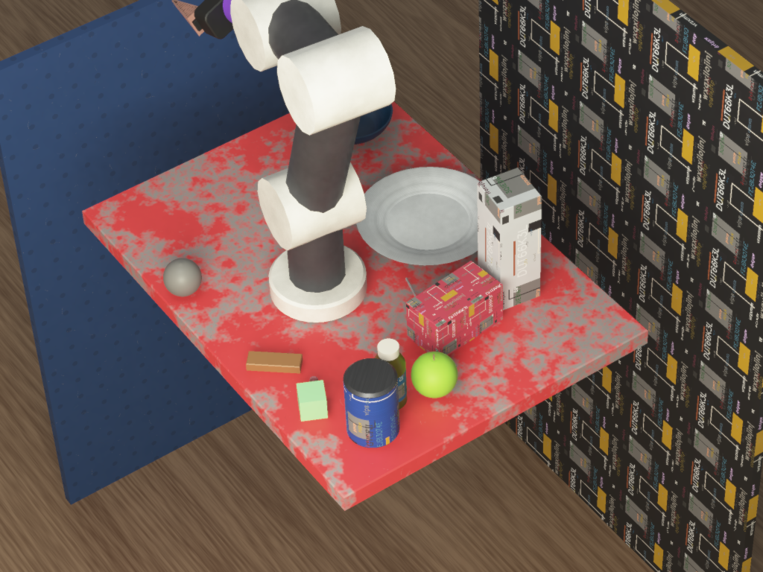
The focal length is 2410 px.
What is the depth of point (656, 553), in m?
4.296
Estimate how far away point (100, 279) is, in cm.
418.5
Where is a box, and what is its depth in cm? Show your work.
Pixel: (454, 310)
Endpoints: (411, 339), (498, 281)
Span in pixels = √((498 − 411)² + (339 − 281)²) = 105 px
Physical span ≈ 14.9 cm
Distance from the camera = focal length × physical span ÷ span in pixels = 2410 × 14.9 ÷ 105 = 342.0 cm
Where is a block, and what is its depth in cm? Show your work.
Pixel: (274, 362)
Endpoints: (247, 360), (302, 363)
Span in pixels = √((302 − 247)² + (363 − 360)²) = 55 px
Physical span ≈ 7.9 cm
Distance from the camera = focal length × physical span ÷ span in pixels = 2410 × 7.9 ÷ 55 = 346.2 cm
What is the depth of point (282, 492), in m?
4.497
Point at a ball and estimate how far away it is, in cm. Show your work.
Pixel: (182, 277)
Endpoints: (163, 277), (201, 277)
Span in pixels = 201 − 163 = 38 px
Physical span ≈ 5.5 cm
Distance from the camera = focal length × physical span ÷ span in pixels = 2410 × 5.5 ÷ 38 = 348.8 cm
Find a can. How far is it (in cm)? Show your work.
Pixel: (371, 402)
Endpoints: (369, 358), (373, 447)
Span in pixels = √((373 − 369)² + (447 − 358)²) = 89 px
Physical span ≈ 12.6 cm
Distance from the camera = focal length × physical span ÷ span in pixels = 2410 × 12.6 ÷ 89 = 341.2 cm
